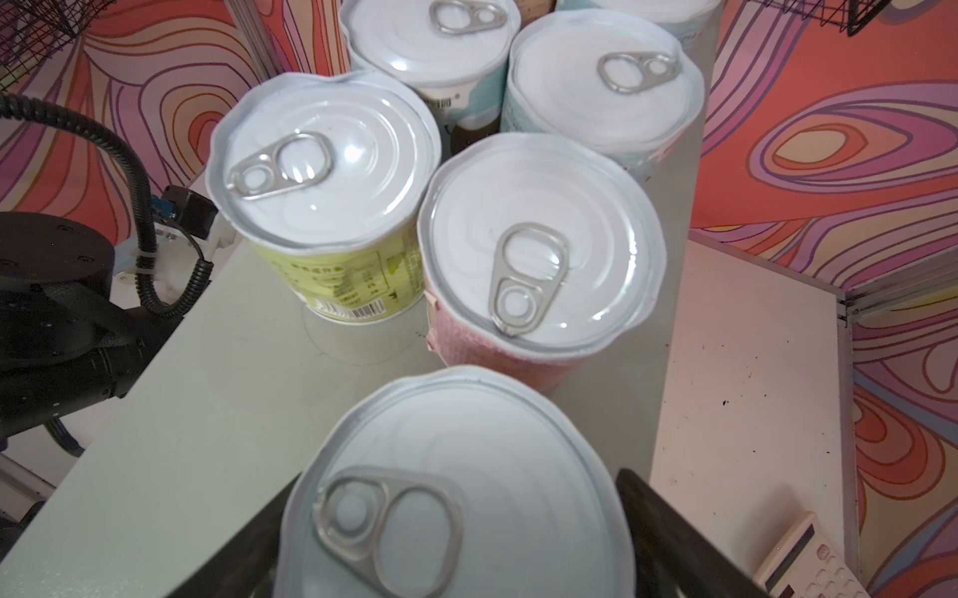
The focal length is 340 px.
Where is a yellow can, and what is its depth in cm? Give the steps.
Pixel: (324, 148)
Edge pixels: (207, 178), (419, 204)
Span in the image = sqrt((419 - 207)^2 + (204 - 178)^2) = 214 px
True span ≈ 6.8 cm
Depth = focal length * true span / span in the image = 340 * 6.8 / 214 = 10.8 cm
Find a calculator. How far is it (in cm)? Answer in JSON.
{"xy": [803, 569], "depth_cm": 39.8}
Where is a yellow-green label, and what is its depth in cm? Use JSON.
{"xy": [360, 285], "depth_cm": 12.7}
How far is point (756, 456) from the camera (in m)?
0.470
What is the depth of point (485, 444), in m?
0.079
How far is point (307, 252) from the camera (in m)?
0.098
